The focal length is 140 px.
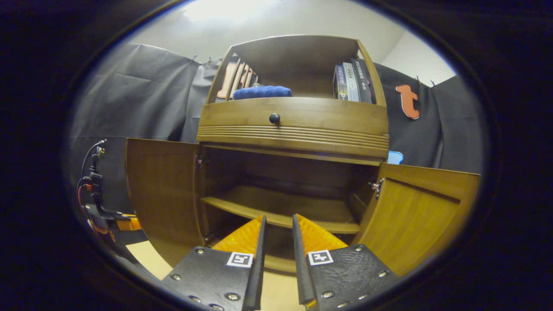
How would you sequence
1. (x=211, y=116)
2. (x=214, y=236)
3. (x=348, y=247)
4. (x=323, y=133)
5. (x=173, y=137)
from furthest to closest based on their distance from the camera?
1. (x=173, y=137)
2. (x=214, y=236)
3. (x=211, y=116)
4. (x=323, y=133)
5. (x=348, y=247)

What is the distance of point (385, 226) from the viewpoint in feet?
0.575

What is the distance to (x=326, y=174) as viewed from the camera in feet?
1.953

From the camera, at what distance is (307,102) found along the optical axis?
0.987ft

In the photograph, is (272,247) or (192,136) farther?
(192,136)

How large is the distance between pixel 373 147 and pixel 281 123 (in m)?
0.223

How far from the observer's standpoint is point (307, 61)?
0.553 m

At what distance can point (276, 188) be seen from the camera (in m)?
0.646

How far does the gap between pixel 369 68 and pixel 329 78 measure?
39.4cm

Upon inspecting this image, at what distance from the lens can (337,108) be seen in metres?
0.280

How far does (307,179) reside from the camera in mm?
618

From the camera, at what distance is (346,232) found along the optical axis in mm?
285

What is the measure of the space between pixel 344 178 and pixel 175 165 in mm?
654

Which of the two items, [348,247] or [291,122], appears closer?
[348,247]

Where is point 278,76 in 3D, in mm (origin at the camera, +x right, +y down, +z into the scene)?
(6, -589, 731)

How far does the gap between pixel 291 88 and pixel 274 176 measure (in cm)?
56.6

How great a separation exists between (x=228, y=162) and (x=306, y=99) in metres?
0.425

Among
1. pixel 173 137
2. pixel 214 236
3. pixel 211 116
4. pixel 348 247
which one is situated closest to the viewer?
pixel 348 247

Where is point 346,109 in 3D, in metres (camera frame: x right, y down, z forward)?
(0.160, -0.130, 0.273)

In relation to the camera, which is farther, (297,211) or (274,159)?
(274,159)

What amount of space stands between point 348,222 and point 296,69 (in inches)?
34.05

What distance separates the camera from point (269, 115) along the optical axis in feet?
1.063

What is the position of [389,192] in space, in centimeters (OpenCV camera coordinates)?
(22.2, 7.6, 20.2)
